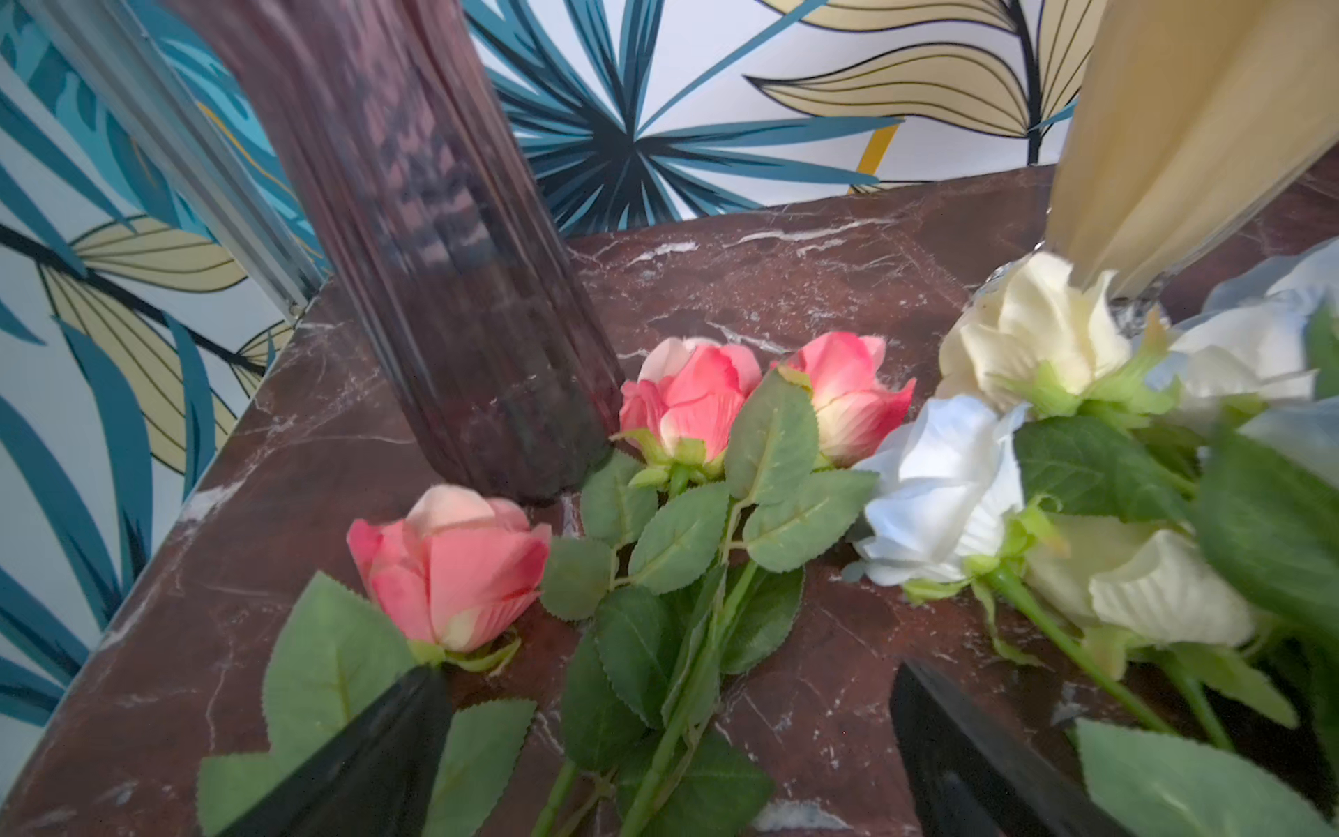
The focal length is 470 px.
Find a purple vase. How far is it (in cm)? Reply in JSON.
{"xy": [448, 276], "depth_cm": 15.0}
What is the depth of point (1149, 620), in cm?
14.6
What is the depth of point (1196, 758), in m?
0.117
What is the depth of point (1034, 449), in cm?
18.4
